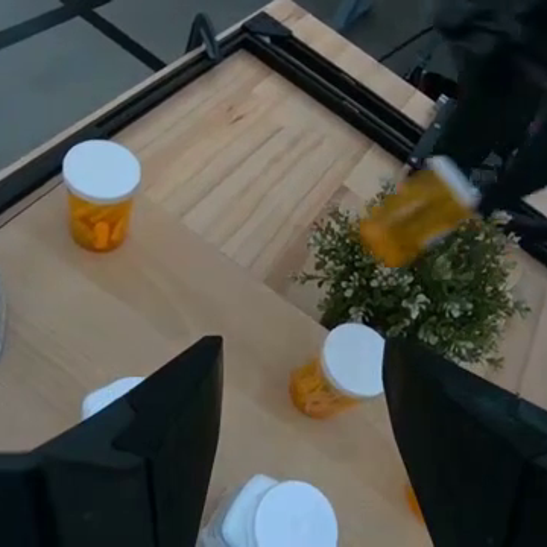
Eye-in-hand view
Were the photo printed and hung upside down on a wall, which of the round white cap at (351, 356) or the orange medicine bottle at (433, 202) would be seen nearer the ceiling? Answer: the round white cap
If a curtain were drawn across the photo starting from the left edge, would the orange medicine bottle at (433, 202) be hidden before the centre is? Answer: no
